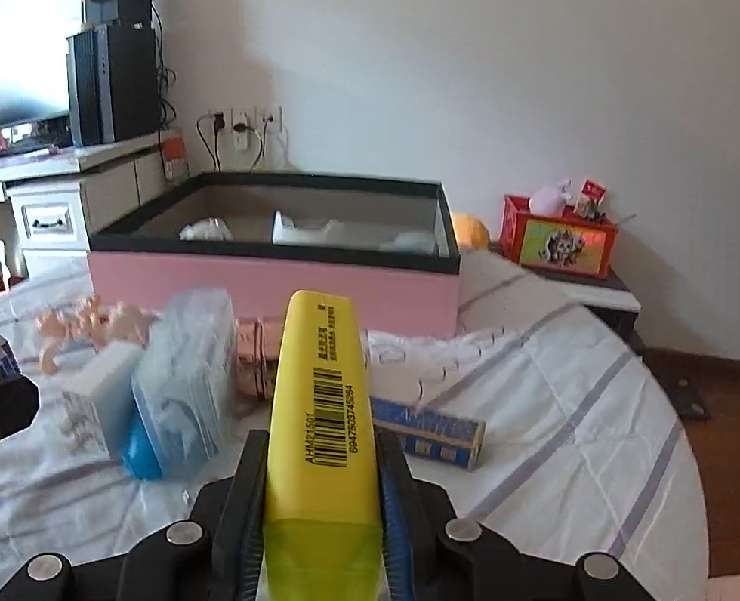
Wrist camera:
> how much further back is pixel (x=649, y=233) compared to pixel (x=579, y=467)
by 1.213 m
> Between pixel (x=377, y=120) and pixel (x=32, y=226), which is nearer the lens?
It looks like pixel (x=32, y=226) is nearer.
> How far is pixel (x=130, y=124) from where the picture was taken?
Maybe 1.206 m.
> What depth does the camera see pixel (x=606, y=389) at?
I'd say 0.266 m.
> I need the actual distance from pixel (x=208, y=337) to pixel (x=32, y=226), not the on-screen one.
Roughly 1.241 m in a straight line.
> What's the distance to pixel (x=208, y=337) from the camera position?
Roughly 0.197 m from the viewpoint.
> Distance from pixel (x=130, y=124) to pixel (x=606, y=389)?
Best guess: 1.409 m.
